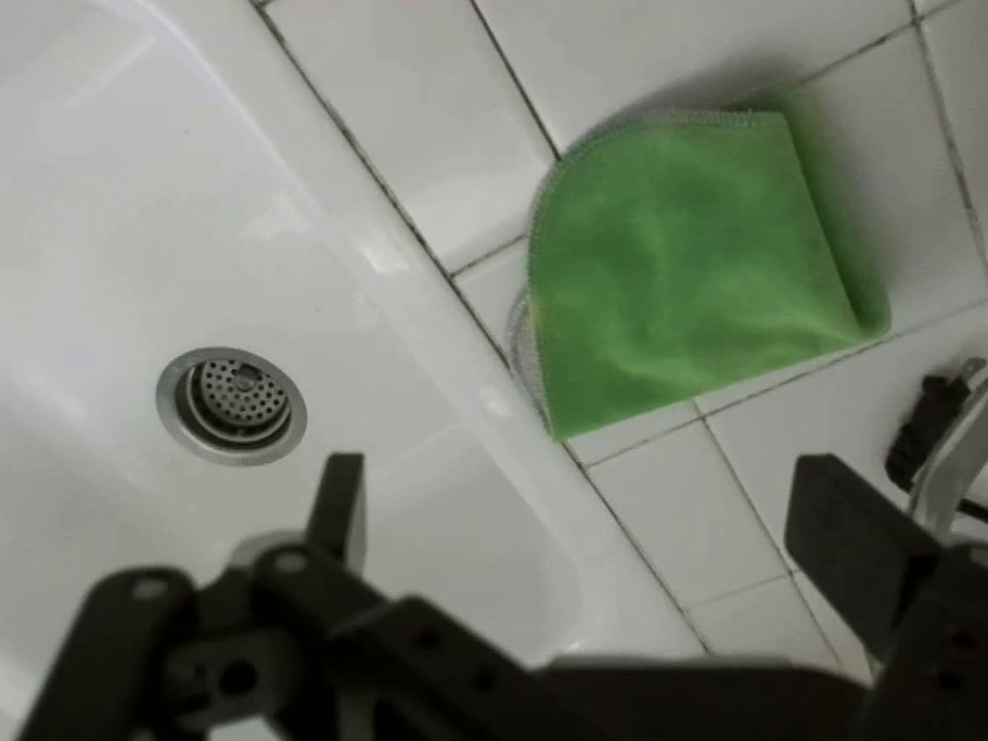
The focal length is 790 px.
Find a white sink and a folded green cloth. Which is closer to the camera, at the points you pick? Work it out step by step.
White sink: pixel (5, 283), depth: about 52.2 cm
Folded green cloth: pixel (690, 271), depth: about 27.0 cm
Depths: 27.0 < 52.2
Closer: folded green cloth
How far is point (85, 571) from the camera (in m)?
0.581
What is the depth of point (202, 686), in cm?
11.1
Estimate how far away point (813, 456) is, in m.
0.152
